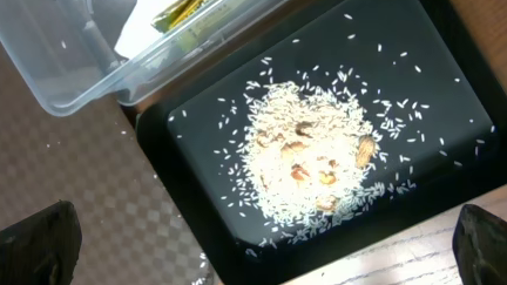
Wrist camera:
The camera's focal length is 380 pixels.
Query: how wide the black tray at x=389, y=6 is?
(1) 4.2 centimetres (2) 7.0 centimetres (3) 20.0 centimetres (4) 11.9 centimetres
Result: (3) 20.0 centimetres
